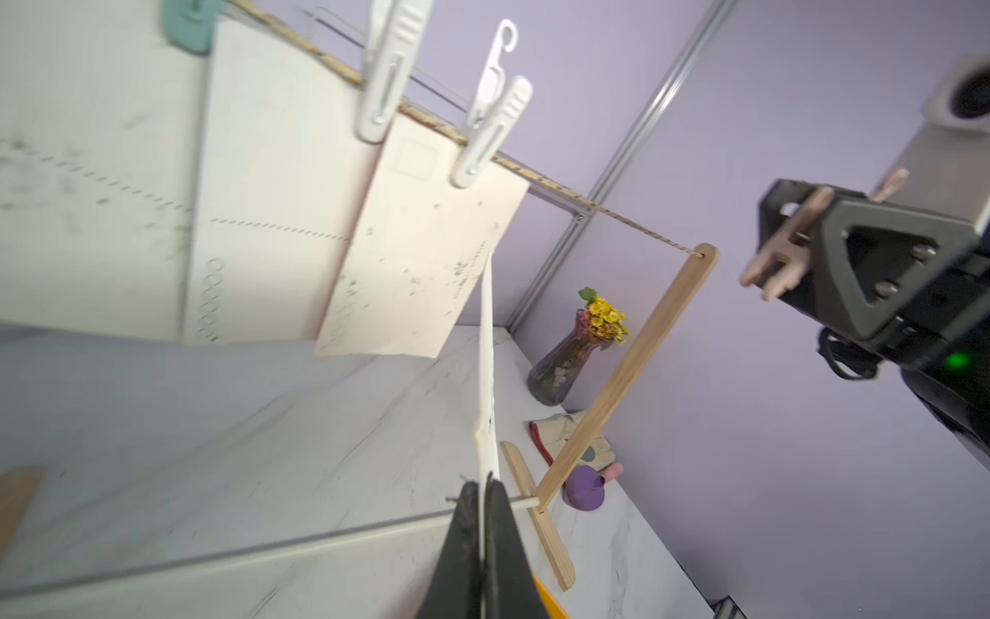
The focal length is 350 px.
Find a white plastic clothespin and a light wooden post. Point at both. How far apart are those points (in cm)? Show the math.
White plastic clothespin: at (490, 121), depth: about 17.0 cm
Light wooden post: at (696, 269), depth: about 41.5 cm
Gap across the image: about 25.3 cm
Depth gap = 41.5 - 17.0 = 24.5 cm
Total distance = sqrt(gap across the image^2 + depth gap^2) = sqrt(25.3^2 + 24.5^2) = 35.2 cm
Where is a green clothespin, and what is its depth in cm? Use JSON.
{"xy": [191, 33], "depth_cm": 11.2}
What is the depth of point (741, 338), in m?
0.662
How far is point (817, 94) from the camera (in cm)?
60.2
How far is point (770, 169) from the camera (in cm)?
64.2
